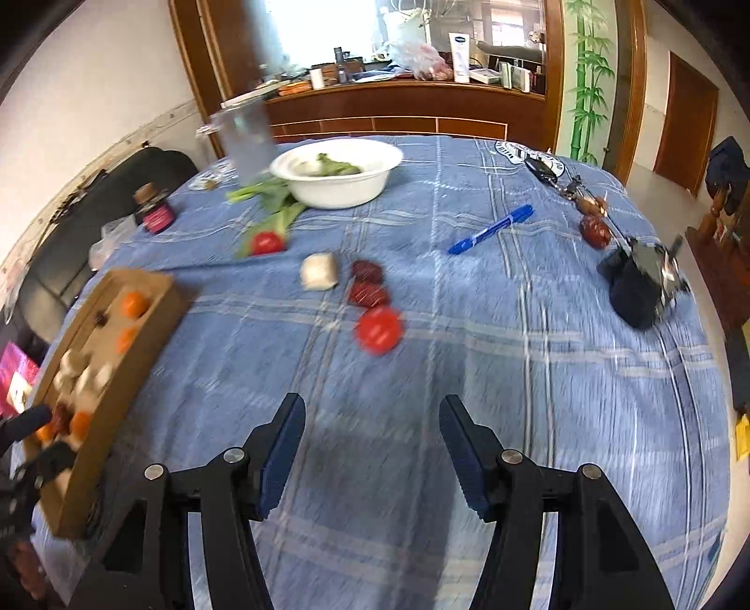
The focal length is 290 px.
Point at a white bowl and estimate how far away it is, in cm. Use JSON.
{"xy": [376, 157], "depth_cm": 31.7}
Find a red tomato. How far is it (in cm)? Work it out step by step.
Position in the image: (378, 329)
Edges: (369, 309), (389, 350)
Apparent span = √((389 − 369)² + (350 − 309)²) = 46 px
Actual span ≈ 3.0 cm
Distance = focal length × actual span ÷ apparent span = 290 × 3.0 ÷ 46 = 18.9 cm
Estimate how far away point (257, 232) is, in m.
0.307
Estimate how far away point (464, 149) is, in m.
0.382
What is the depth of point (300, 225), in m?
0.304
